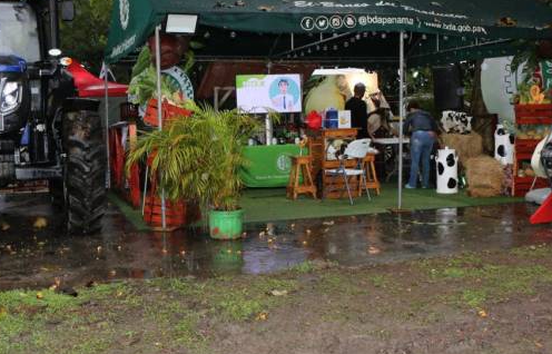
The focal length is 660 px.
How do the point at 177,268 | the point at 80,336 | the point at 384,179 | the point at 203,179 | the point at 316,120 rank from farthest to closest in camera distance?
the point at 384,179
the point at 316,120
the point at 203,179
the point at 177,268
the point at 80,336

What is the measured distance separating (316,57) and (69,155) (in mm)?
8259

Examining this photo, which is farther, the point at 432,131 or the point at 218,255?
the point at 432,131

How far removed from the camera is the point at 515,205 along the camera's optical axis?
9819 mm

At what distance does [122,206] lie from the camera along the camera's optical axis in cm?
1015

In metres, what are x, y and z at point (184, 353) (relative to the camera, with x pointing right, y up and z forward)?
(-0.54, -1.03, 3.81)

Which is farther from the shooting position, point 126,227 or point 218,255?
point 126,227

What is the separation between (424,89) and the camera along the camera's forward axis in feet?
84.0

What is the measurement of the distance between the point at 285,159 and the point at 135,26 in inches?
170

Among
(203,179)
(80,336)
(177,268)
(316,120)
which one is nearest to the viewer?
(80,336)

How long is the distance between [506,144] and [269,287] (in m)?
7.24

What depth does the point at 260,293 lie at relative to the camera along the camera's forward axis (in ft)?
16.6

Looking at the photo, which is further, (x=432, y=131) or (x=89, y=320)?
(x=432, y=131)

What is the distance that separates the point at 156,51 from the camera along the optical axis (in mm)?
7534

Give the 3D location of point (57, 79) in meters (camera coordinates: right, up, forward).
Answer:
(-2.67, 1.19, 7.84)

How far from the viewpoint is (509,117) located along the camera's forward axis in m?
15.1

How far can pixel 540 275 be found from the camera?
560 cm

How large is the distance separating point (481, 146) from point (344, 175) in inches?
145

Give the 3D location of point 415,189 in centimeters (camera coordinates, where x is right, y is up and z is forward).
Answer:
(247, -23, 1192)

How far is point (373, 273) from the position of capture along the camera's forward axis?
5752 mm

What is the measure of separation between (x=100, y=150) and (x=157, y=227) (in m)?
1.28

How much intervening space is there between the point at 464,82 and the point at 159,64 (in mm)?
16901

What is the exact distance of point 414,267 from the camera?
5932mm
